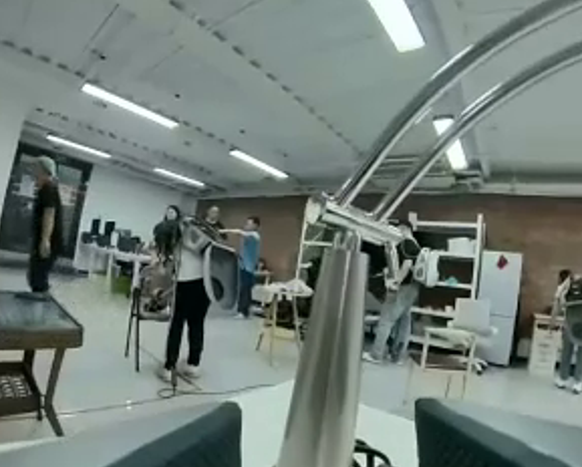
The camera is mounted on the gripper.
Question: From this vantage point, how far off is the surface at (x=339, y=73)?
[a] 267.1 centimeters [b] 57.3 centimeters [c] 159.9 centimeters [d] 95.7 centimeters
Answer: a

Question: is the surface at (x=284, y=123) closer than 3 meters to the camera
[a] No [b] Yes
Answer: a

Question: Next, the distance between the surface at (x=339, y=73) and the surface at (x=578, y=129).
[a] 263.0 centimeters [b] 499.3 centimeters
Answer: a

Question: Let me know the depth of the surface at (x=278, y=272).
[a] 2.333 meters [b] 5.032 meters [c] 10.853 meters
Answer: b

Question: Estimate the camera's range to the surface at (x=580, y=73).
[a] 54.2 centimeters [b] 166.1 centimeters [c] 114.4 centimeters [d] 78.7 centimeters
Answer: b

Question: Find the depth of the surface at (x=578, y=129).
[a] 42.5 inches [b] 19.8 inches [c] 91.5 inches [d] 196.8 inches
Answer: c

